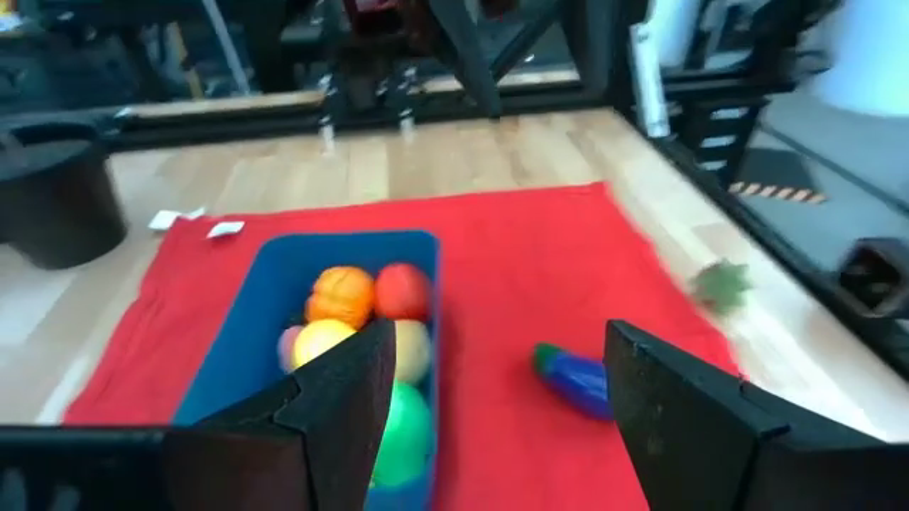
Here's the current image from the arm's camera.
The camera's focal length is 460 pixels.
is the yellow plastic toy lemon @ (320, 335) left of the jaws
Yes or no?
yes

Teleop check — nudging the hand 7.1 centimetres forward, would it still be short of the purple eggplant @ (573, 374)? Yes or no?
yes

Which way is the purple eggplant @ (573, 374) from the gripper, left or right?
right

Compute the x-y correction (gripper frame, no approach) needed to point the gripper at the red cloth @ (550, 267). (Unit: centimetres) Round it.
7 centimetres right, 8 centimetres down

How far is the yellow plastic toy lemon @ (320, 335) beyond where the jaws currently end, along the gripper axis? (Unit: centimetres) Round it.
approx. 15 centimetres

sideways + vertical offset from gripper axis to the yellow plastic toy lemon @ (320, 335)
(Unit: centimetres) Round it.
9 centimetres left, 8 centimetres down

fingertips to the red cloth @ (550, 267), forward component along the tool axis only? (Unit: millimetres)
approx. 271 millimetres

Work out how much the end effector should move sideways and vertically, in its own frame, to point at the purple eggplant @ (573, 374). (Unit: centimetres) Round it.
6 centimetres right, 10 centimetres down

